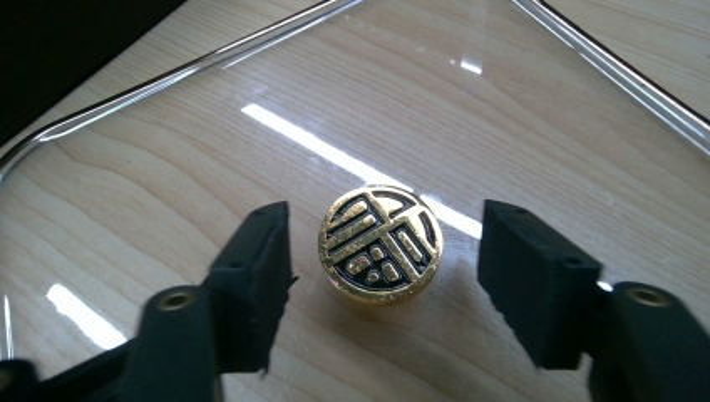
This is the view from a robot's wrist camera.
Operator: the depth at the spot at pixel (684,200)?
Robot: 5in from the camera.
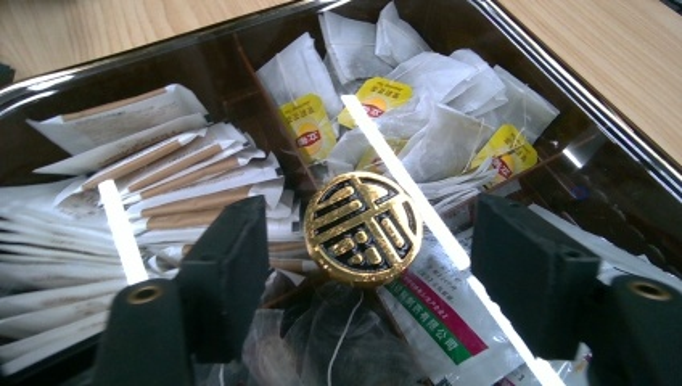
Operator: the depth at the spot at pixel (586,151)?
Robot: 6in from the camera.
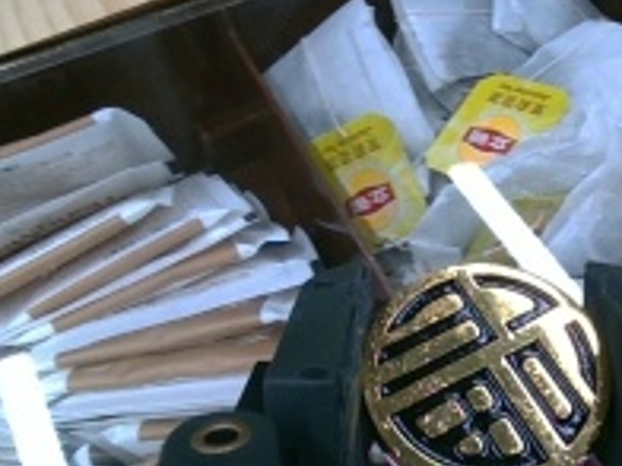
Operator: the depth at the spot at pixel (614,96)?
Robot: 6in from the camera.
